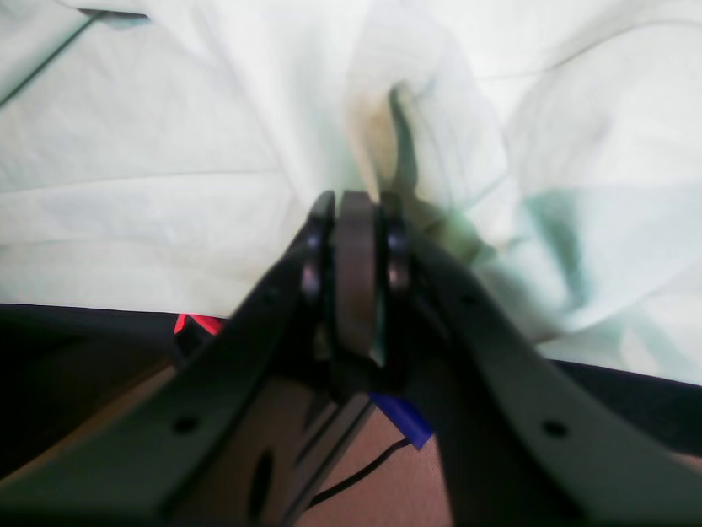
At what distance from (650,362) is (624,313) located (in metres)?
0.03

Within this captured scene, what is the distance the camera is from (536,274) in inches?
6.21

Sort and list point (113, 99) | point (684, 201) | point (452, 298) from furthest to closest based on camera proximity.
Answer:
point (113, 99) > point (684, 201) > point (452, 298)

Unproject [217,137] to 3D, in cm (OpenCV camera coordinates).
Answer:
(-6.5, -6.2, 22.8)

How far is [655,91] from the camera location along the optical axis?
134 mm

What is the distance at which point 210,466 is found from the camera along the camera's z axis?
54 mm

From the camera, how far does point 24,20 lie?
0.839 feet

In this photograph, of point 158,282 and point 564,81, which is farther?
point 158,282

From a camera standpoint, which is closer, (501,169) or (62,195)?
(501,169)

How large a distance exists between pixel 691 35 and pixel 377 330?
0.14 m

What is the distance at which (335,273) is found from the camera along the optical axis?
95mm

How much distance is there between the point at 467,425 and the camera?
0.07m

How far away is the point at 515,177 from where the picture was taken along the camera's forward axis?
0.16m

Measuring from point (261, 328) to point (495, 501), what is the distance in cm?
4.5

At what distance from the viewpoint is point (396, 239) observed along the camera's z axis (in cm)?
9.7

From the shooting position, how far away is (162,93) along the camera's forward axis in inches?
9.16

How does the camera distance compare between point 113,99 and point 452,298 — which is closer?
point 452,298

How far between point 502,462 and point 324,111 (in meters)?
0.14

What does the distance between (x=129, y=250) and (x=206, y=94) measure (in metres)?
0.11

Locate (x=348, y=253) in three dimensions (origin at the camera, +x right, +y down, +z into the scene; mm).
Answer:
(0, -2, 94)

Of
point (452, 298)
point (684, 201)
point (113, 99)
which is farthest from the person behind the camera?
point (113, 99)

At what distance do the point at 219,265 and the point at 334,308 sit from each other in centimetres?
17.3

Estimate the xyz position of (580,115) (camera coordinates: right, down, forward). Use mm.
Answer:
(72, -47, 143)
